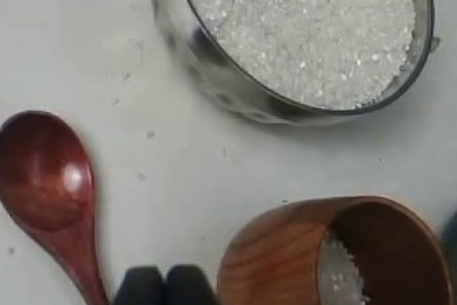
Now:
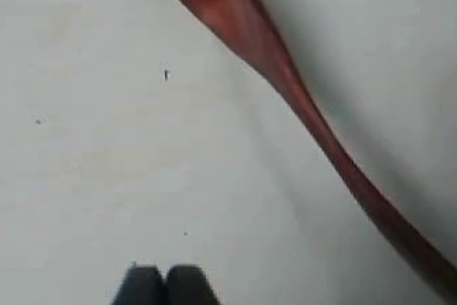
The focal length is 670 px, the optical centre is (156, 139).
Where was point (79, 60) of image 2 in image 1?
out of view
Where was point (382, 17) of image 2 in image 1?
[120, 207]
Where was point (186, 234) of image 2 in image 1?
out of view
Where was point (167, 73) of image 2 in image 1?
out of view
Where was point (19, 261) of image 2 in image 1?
out of view
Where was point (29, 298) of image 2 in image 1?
out of view
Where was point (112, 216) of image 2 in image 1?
out of view
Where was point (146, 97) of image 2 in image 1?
out of view
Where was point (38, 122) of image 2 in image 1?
out of view
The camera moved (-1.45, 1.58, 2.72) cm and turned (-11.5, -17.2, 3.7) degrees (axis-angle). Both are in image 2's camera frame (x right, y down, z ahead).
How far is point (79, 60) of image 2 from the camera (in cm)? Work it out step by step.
Same point in image 1: out of view, so can't triangulate
Depth ≈ 24.3 cm
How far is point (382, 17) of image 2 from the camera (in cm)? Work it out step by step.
Same point in image 1: (120, 207)
Lens distortion: small
Corrected for the turn = (120, 207) rotated by (11.5, 17.2, -3.7) degrees = (325, 67)
Parallax in x = 325 - 382 = -57 px
Pixels from centre = 325 - 156 = 169 px
Depth = (focal length · move right - pixels from centre · move ahead) / parallax = (670 · (-1.45) - 169 · 2.72) / (-57) = (-971.5 - 459.68) / (-57) = -1431.18 / (-57) = 25.1 cm
